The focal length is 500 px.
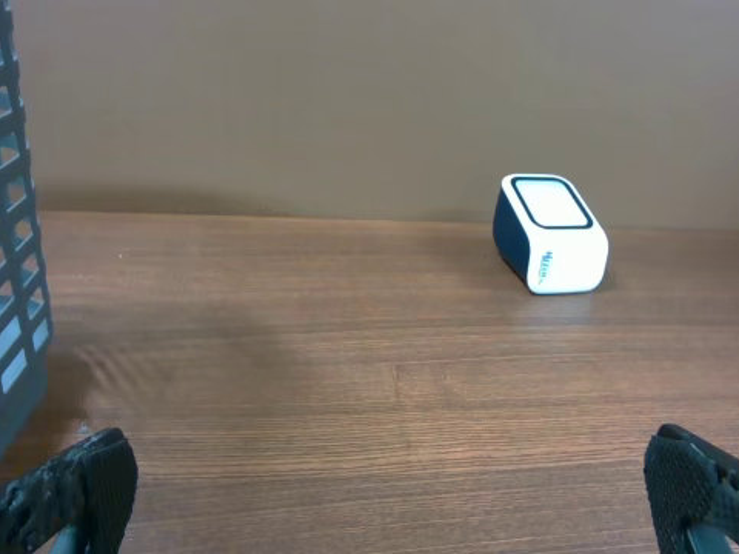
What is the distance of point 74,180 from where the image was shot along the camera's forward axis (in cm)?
58.1

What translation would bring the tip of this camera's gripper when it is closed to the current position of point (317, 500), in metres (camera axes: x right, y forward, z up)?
(-0.032, 0.187, -0.092)

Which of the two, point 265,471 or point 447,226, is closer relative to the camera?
point 265,471

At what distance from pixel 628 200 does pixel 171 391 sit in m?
0.603

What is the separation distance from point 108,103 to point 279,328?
32.8cm

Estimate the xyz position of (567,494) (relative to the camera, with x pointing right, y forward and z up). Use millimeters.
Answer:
(120, 294, -132)

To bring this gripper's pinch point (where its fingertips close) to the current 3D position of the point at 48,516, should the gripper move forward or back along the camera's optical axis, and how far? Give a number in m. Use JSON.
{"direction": "back", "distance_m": 0.022}

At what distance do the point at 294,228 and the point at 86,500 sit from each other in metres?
0.517

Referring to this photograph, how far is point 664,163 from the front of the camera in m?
0.632

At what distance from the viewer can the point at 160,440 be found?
0.312 metres

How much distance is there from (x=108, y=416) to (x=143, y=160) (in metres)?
0.345

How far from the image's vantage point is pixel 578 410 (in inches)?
14.09

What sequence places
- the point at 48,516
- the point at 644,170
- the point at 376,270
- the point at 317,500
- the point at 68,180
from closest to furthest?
1. the point at 48,516
2. the point at 317,500
3. the point at 376,270
4. the point at 68,180
5. the point at 644,170

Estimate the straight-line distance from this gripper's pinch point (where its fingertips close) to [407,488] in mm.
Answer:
218

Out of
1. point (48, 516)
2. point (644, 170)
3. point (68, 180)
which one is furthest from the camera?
point (644, 170)

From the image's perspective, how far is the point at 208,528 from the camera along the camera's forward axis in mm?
264

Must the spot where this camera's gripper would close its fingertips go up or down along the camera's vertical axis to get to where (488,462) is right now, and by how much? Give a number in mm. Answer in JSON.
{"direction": "down", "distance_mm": 84}

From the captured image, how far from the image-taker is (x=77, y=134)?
0.555 meters

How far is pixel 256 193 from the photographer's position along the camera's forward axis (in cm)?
60.8

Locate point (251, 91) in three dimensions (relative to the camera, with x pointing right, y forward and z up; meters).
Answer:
(-0.126, 0.546, 0.201)

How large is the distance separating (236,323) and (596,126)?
0.482 meters

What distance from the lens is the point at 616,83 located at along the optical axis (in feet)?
1.880

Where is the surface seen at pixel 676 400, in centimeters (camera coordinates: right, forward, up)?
(23.8, 37.3, -9.6)

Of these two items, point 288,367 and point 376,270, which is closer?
point 288,367

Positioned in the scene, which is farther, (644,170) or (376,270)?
(644,170)

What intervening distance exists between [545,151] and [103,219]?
527mm

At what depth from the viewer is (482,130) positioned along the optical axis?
1.932 ft
